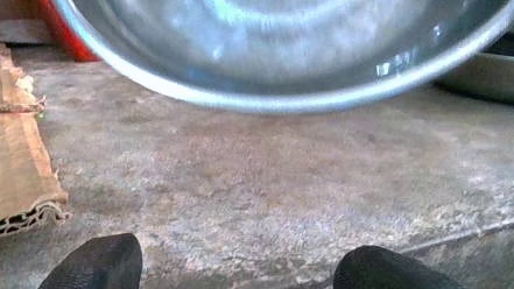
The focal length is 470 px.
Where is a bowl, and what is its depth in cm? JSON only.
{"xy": [300, 16], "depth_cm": 17.1}
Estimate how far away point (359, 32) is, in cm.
16.8
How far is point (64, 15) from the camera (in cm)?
14.5
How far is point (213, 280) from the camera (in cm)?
13.2
